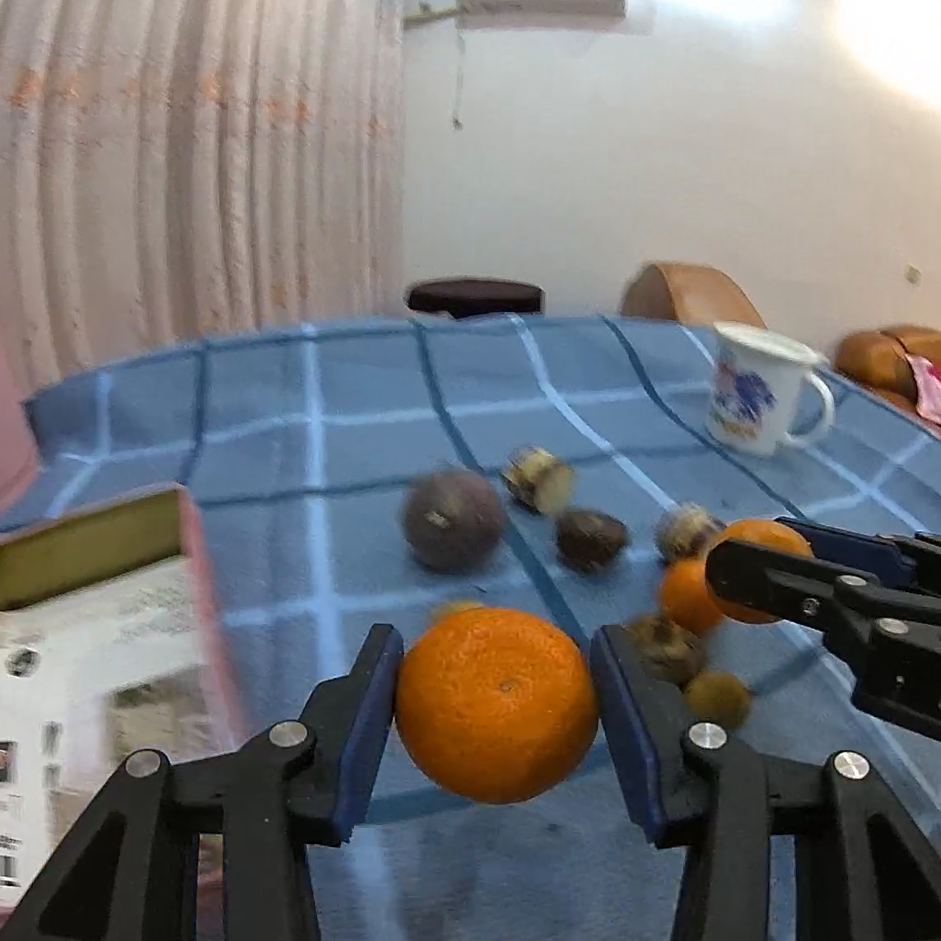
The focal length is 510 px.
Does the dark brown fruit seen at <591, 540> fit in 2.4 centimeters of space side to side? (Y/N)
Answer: N
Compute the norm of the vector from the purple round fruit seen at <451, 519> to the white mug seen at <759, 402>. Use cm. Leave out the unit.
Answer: 29.2
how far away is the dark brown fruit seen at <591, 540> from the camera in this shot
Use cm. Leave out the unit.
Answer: 24.5
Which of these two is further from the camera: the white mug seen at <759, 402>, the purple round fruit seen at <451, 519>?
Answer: white mug
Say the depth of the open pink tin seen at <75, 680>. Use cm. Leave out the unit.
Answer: 16.1
